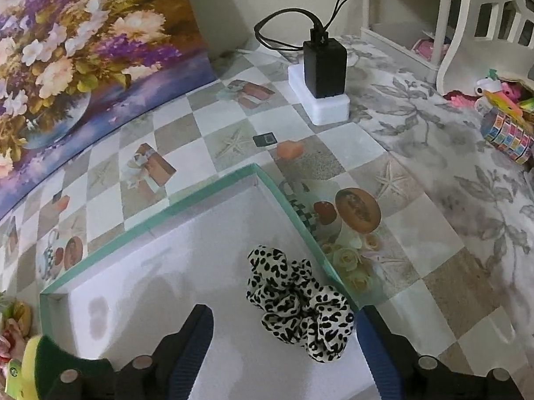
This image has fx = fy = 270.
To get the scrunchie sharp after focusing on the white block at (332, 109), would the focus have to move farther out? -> no
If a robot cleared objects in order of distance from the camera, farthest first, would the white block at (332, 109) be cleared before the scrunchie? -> yes
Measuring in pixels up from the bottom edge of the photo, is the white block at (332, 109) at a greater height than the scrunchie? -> yes
